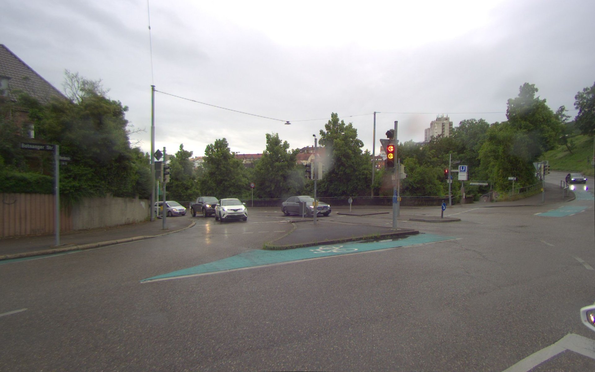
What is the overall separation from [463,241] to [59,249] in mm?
11719

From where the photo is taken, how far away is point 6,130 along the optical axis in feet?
55.1

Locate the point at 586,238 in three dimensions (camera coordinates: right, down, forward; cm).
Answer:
(858, 143, 913)

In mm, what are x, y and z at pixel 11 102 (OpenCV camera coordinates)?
(-16795, -4794, 17779)

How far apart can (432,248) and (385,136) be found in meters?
5.03

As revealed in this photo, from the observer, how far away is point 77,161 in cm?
1326

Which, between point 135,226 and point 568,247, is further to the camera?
point 135,226

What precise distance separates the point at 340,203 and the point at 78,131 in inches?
941

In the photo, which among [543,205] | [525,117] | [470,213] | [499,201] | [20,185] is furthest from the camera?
[525,117]

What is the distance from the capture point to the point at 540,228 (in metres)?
11.6

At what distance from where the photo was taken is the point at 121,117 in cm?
1611

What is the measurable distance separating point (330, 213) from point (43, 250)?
16.2 meters

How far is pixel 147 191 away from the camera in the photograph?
1963cm

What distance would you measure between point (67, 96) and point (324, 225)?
12.1 meters

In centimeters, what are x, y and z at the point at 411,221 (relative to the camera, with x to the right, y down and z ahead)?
(531, 152, 1449)

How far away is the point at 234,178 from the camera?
44181mm

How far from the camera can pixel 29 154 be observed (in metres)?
20.0

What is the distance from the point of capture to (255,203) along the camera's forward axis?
4005 centimetres

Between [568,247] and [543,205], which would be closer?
[568,247]

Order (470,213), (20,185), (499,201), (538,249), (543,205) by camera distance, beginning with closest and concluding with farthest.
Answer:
(538,249) < (20,185) < (470,213) < (543,205) < (499,201)

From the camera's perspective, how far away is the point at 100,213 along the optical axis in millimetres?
15025

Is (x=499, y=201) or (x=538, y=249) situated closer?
(x=538, y=249)

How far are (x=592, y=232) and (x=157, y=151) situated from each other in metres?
18.1
